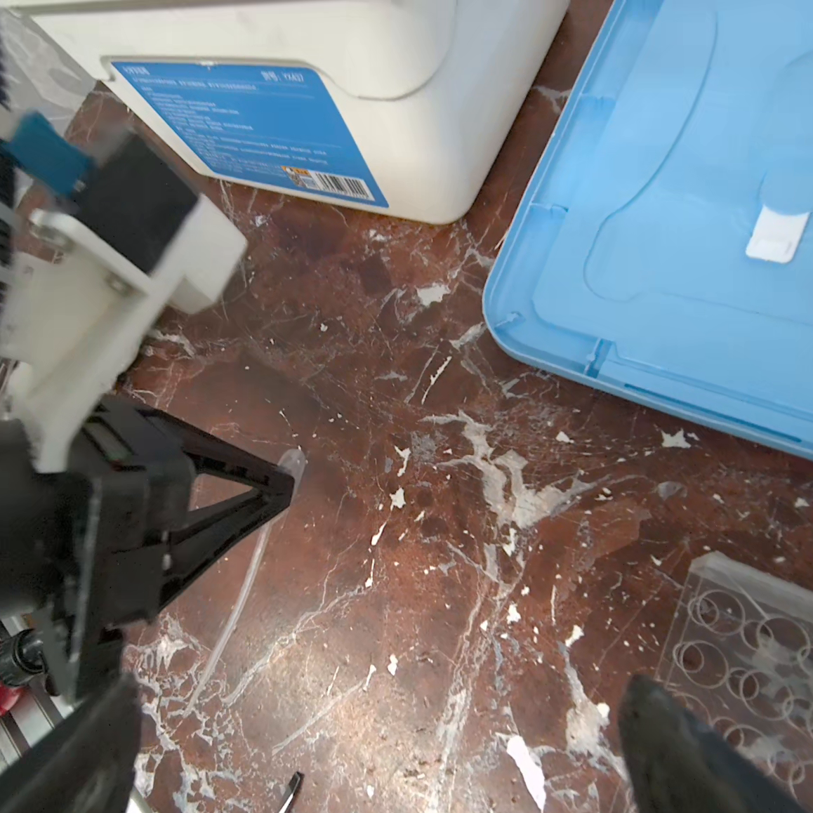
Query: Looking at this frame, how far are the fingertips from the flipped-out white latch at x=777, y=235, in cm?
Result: 27.7 cm.
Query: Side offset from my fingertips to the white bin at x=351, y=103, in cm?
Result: 0.8 cm to the left.
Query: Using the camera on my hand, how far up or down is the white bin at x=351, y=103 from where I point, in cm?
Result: 11.5 cm up.
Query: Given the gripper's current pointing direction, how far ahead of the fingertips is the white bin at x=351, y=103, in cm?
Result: 22.2 cm.
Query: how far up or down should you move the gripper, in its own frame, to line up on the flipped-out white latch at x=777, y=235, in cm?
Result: 6.1 cm up.
